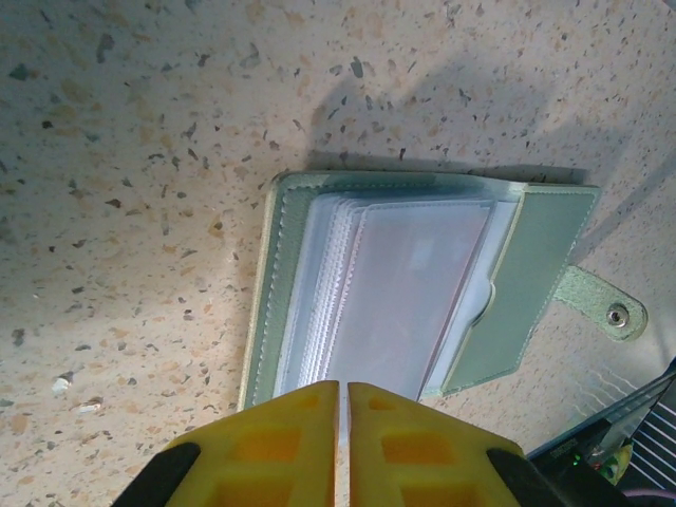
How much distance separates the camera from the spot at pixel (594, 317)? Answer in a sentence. It's 19.7 cm away.
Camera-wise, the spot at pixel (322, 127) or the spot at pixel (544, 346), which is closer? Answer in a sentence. Pretty sure it's the spot at pixel (322, 127).
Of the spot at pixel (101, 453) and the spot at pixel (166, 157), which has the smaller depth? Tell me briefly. The spot at pixel (166, 157).
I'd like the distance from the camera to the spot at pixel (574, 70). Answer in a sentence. The depth is 14.5 cm.
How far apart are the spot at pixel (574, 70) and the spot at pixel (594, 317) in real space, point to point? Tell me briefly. Estimated: 11.7 cm.
